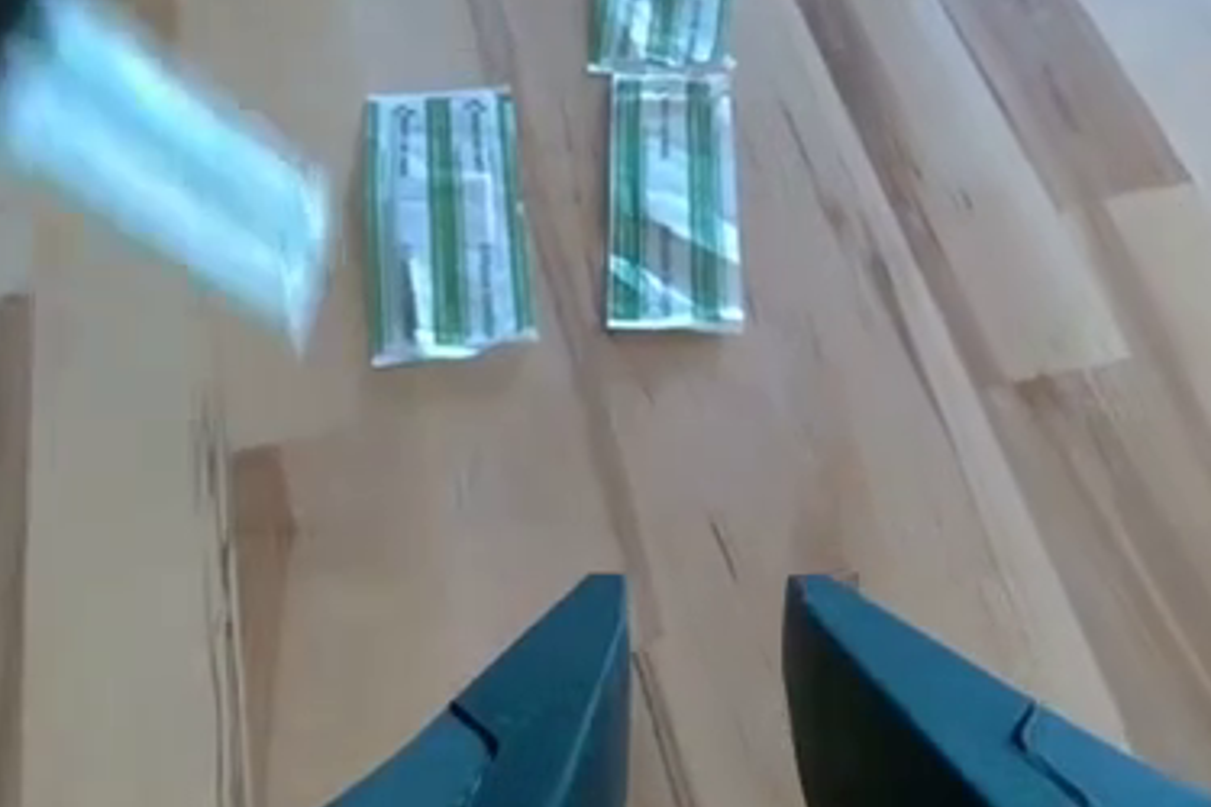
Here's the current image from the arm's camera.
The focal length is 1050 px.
**Give your best guess for how wide the square packet at [447, 224] is. Answer in mm.**
40

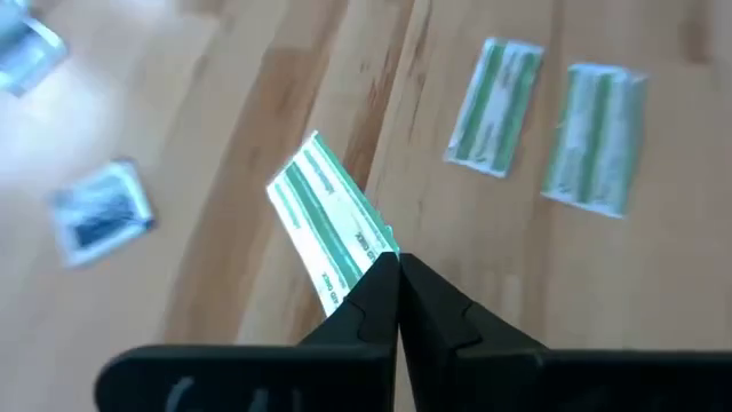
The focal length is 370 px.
**Give your best guess for how wide the narrow pale greenish strip packet at [484, 141] is. Answer in mm.**
35

